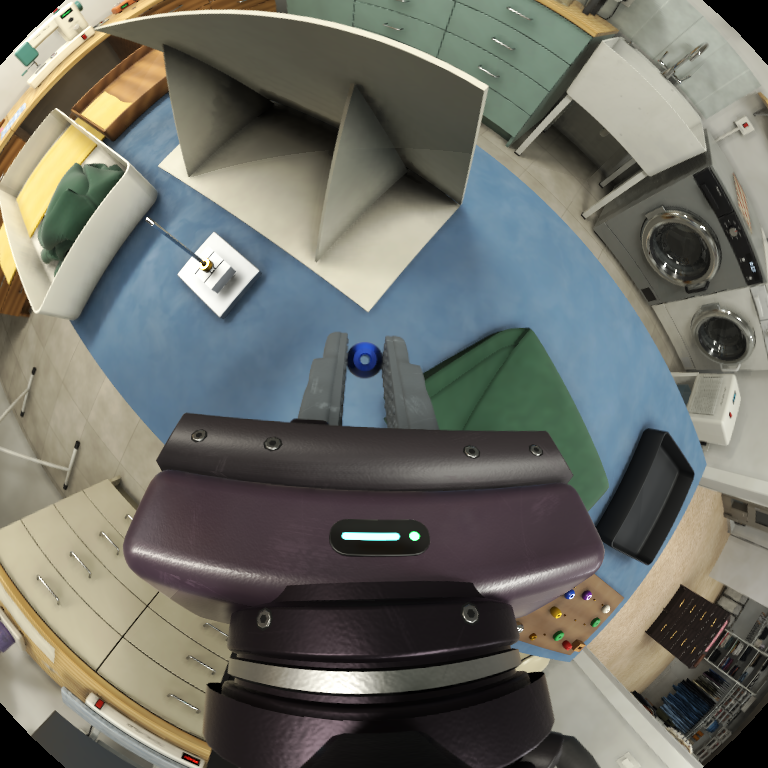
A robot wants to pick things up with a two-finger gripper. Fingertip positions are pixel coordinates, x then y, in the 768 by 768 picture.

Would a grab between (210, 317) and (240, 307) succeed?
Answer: No

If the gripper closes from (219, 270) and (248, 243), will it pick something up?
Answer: No

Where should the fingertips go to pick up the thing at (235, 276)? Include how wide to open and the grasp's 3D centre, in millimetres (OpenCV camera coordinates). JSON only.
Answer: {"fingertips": [[157, 246], [176, 223]], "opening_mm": 25, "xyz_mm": [-182, -126, 184]}

